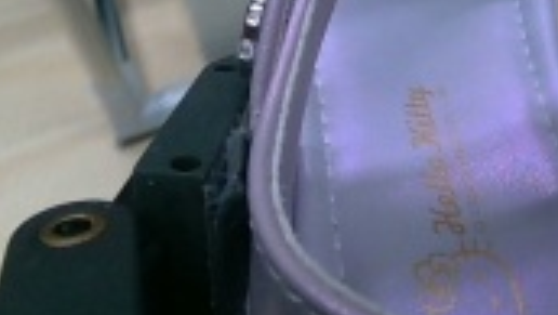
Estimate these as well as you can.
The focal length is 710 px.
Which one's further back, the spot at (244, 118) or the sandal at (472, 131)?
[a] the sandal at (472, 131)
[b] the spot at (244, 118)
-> [a] the sandal at (472, 131)
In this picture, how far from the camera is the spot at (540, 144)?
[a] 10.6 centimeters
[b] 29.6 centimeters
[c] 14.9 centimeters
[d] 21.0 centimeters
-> [a] 10.6 centimeters
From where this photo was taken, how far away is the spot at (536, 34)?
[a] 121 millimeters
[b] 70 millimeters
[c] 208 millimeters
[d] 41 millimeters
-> [a] 121 millimeters
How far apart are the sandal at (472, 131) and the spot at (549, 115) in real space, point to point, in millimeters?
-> 13 millimeters.
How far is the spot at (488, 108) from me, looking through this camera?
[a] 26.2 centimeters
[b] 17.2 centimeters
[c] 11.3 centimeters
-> [c] 11.3 centimeters
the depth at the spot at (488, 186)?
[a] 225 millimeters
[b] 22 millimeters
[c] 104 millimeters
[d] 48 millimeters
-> [c] 104 millimeters
